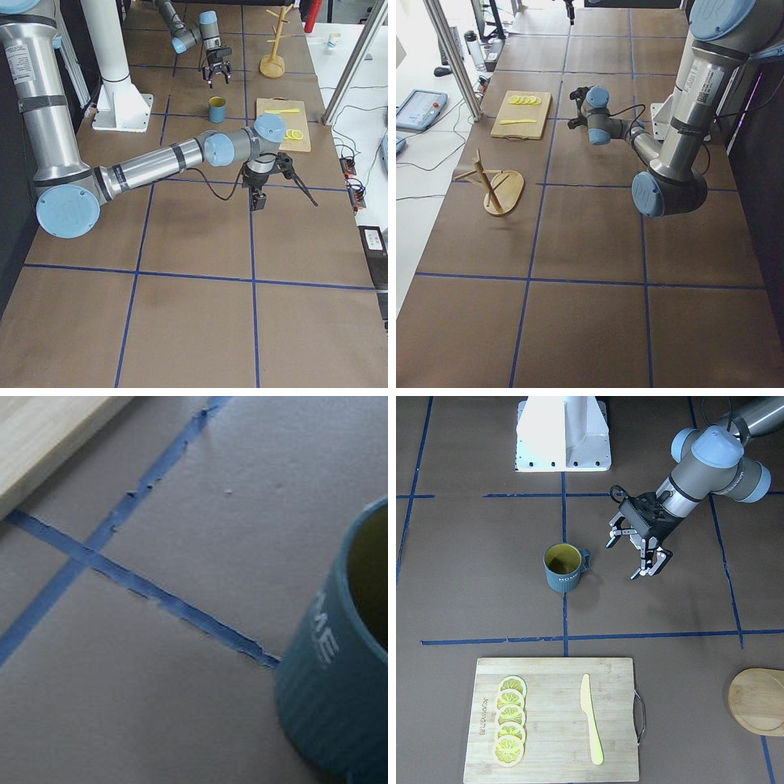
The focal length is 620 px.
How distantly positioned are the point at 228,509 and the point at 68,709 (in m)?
0.141

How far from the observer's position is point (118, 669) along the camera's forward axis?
0.278 meters

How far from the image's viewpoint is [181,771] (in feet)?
0.844

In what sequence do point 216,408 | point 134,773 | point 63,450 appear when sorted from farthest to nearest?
point 216,408 > point 63,450 > point 134,773

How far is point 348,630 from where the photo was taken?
0.202m

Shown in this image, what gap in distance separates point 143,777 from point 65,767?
0.107ft

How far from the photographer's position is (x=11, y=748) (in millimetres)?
252

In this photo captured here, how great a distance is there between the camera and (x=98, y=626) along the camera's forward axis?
289 mm

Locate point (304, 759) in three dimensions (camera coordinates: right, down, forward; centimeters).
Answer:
(4.6, 7.2, 26.8)

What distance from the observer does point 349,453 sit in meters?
0.374

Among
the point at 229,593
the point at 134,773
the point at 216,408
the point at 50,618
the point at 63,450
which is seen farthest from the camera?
the point at 216,408

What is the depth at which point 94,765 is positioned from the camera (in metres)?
0.253

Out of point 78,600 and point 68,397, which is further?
point 68,397

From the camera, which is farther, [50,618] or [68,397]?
[68,397]

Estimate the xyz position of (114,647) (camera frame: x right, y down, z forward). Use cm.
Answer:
(-3.7, 2.7, 28.4)

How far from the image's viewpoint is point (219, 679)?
0.283 meters

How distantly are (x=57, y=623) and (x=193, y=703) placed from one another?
73 mm

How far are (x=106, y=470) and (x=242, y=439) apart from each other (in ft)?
0.275

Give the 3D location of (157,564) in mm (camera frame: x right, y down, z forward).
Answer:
(-19, -13, 313)

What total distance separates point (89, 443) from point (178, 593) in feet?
0.364

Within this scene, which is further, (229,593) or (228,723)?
(229,593)

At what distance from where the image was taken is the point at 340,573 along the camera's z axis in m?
0.208

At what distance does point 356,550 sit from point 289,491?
12.5 cm
